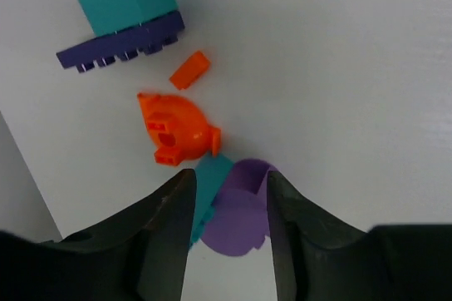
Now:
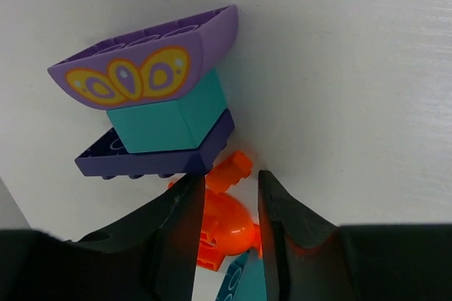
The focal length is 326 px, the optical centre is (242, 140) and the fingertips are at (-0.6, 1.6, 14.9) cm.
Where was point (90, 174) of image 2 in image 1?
[68, 65]
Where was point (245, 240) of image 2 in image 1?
[202, 141]
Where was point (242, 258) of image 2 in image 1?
[202, 161]
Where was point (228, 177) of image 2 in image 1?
[187, 74]
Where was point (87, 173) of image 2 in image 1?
[66, 64]
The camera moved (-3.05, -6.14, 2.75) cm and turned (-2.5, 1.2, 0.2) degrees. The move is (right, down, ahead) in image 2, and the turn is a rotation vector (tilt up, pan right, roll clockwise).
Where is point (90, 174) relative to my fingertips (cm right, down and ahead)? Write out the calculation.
Match in image 1: (68, 65)
Lens distortion: small
Corrected for the turn = (68, 65) rotated by (2.5, -1.2, -0.2) degrees = (57, 50)
Disparity in y = 50 - 174 = -124 px
Pixels from centre = 50 - 140 = -90 px
Depth = (focal length · move down - pixels from centre · move ahead) / disparity = (326 · (-6.14) - (-90) · 2.75) / (-124) = (-2001.64 - (-247.5)) / (-124) = -1754.14 / (-124) = 14.1 cm
Right of the camera = (x - centre x) · depth / focal length = (90 - 242) · 14.1 / 326 = -6.6 cm
Down from the camera = (y - centre y) · depth / focal length = (174 - 140) · 14.1 / 326 = 1.5 cm
Offset = (right, down, depth) - fingertips = (-6.6, 1.5, 14.1) - (-0.6, 1.6, 14.9) = (-6.0, -0.1, -0.8) cm
Between the fingers? no
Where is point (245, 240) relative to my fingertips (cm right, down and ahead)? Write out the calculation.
Match in image 1: (202, 141)
Lens distortion: small
Corrected for the turn = (202, 141) rotated by (2.5, -1.2, -0.2) degrees = (195, 127)
Disparity in y = 127 - 240 = -113 px
Pixels from centre = 127 - 140 = -13 px
Depth = (focal length · move down - pixels from centre · move ahead) / disparity = (326 · (-6.14) - (-13) · 2.75) / (-113) = (-2001.64 - (-35.75)) / (-113) = -1965.89 / (-113) = 17.4 cm
Right of the camera = (x - centre x) · depth / focal length = (245 - 242) · 17.4 / 326 = 0.2 cm
Down from the camera = (y - centre y) · depth / focal length = (240 - 140) · 17.4 / 326 = 5.3 cm
Offset = (right, down, depth) - fingertips = (0.2, 5.3, 17.4) - (-0.6, 1.6, 14.9) = (0.8, 3.7, 2.5) cm
Between the fingers? no
